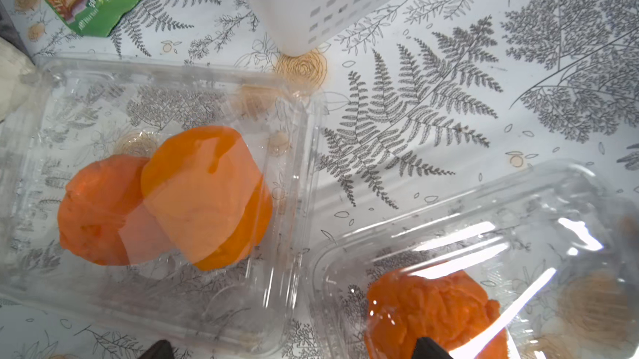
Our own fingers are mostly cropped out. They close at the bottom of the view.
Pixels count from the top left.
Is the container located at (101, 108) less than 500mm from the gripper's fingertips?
yes
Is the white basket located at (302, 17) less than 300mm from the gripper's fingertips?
yes
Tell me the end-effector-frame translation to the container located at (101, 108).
left by 159mm, up by 65mm, forward by 160mm
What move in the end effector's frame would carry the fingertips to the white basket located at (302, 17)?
right by 7mm, up by 115mm, forward by 107mm
